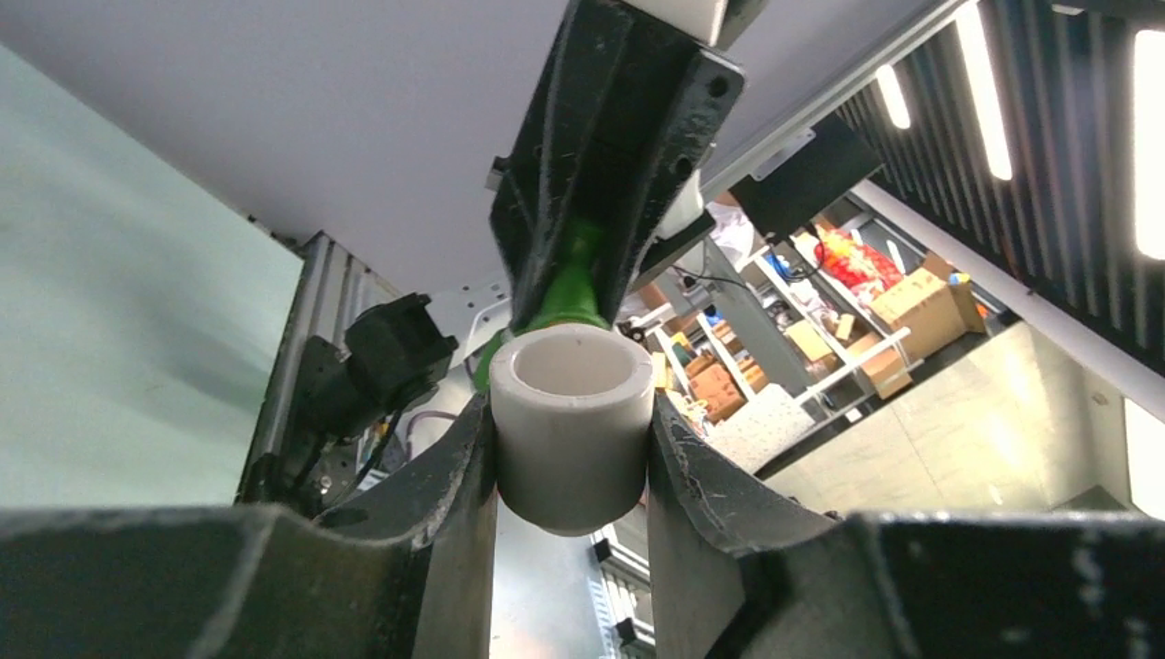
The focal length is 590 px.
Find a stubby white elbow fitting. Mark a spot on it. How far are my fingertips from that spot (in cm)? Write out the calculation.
Where the fingertips would meet: at (577, 401), depth ≈ 14.9 cm
Stubby white elbow fitting: at (572, 398), depth ≈ 10.8 cm
Ahead = object depth − fingertip depth = 10.8 − 14.9 = -4.1 cm
Right of the fingertips ≈ 0.0 cm
Down from the fingertips ≈ -0.5 cm
Straight-line distance = √(ahead² + right² + down²) = √((-4.1)² + 0.0² + (-0.5)²) = 4.1 cm
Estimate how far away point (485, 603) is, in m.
0.104
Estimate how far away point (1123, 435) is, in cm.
388.0
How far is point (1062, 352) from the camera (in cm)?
379.6
